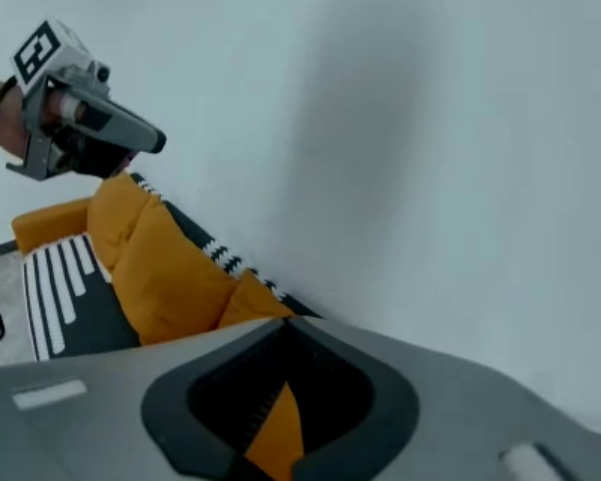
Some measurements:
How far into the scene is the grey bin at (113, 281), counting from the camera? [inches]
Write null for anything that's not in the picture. null
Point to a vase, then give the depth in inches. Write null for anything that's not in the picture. null
